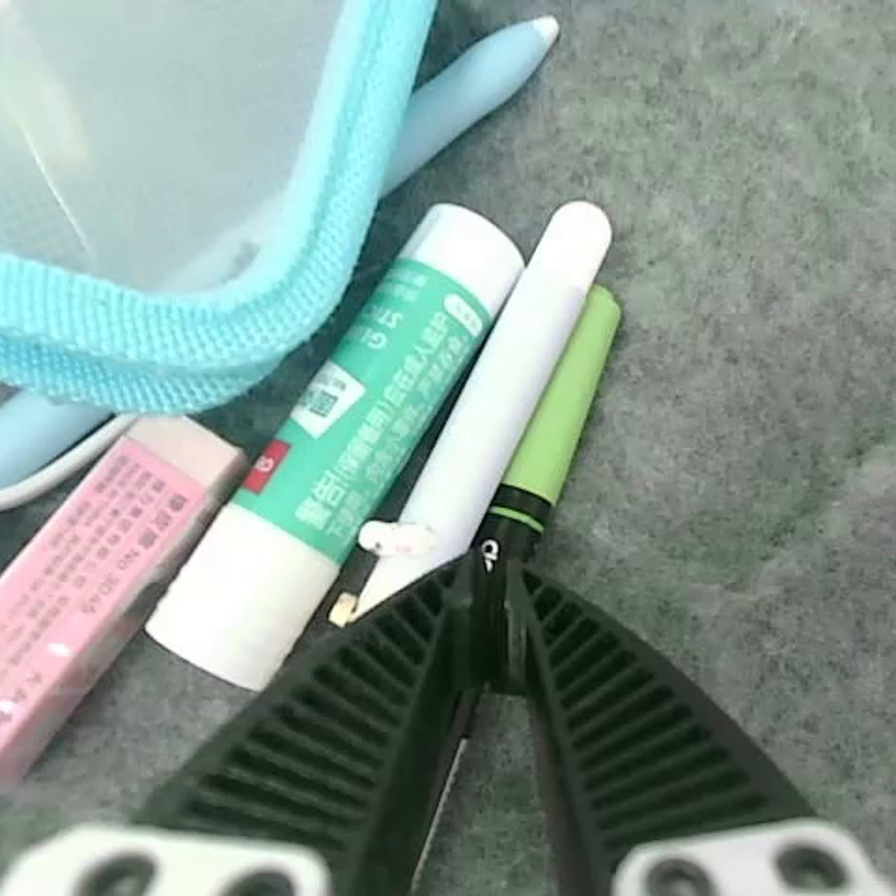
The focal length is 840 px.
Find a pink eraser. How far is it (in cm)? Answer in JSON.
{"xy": [75, 598], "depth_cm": 12.2}
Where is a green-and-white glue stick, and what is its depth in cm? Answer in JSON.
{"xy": [364, 450], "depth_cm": 13.7}
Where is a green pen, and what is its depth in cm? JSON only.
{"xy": [570, 392], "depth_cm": 15.0}
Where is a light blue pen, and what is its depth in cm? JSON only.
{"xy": [476, 77], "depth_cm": 16.1}
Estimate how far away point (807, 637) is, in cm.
15.8
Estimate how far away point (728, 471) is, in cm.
16.1
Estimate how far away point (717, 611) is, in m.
0.15
